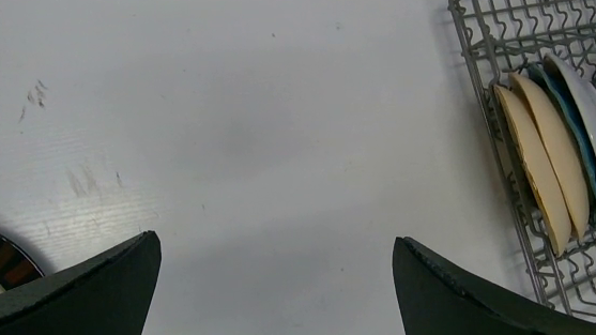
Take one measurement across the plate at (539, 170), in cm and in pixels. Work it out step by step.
Actual size ≈ 15.9 cm
Edges: (510, 91), (566, 245)
Apparent size = √((566 - 510)² + (245 - 91)²) = 164 px
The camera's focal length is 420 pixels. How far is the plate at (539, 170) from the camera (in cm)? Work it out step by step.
Distance from the camera = focal length · actual size / apparent size = 420 · 15.9 / 164 = 40.7 cm
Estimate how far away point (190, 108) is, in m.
0.429
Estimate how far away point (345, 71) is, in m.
0.488
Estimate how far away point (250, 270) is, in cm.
42.9
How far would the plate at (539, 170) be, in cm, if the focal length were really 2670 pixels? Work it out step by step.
Distance from the camera = focal length · actual size / apparent size = 2670 · 15.9 / 164 = 258.9 cm
